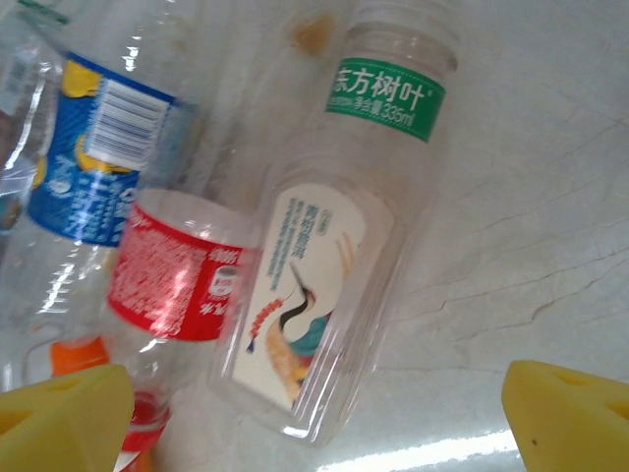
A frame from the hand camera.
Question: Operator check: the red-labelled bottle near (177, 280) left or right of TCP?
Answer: Left

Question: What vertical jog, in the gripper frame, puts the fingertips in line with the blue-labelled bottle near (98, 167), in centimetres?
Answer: Up: 2.6 cm

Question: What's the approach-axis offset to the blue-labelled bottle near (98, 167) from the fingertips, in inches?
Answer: 3.7 in

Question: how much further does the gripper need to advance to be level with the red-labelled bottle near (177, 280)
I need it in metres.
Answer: 0.058 m

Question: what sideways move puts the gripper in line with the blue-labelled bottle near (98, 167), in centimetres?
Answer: Left: 9.3 cm

